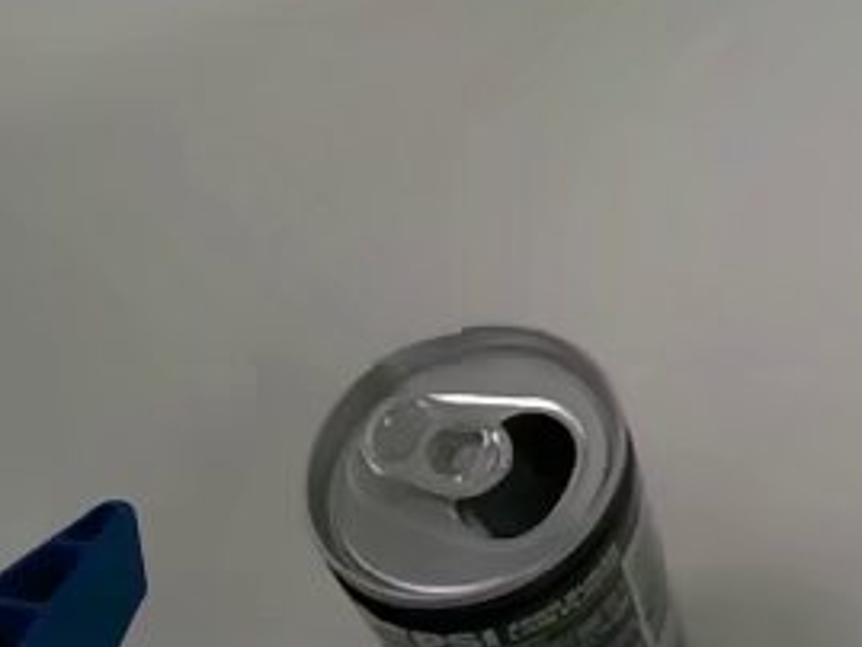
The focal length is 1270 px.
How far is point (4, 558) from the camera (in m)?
0.324
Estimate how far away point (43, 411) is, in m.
0.362
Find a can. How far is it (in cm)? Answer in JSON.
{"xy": [514, 594], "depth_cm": 18.1}
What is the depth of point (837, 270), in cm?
35.0
